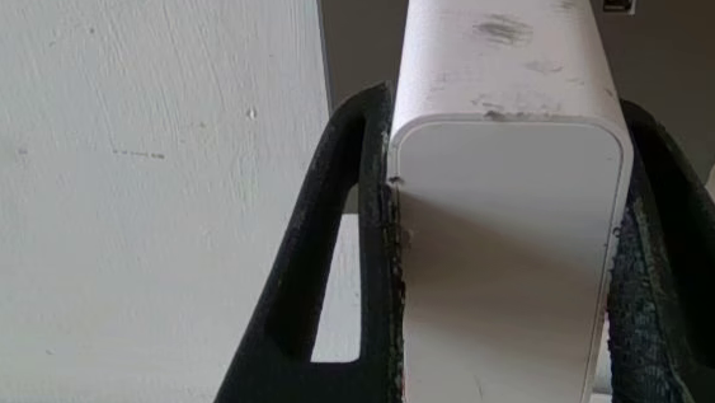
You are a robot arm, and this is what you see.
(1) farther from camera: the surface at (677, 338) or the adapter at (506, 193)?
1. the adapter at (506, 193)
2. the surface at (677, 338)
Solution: 1
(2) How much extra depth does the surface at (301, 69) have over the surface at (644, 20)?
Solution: 1in
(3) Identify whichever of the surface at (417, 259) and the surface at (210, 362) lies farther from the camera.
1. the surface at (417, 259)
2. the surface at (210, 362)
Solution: 2
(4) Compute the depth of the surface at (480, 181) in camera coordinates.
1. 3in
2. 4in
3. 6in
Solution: 2
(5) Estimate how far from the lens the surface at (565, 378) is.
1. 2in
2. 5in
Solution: 2
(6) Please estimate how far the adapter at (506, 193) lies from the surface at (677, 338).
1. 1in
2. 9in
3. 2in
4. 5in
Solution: 1
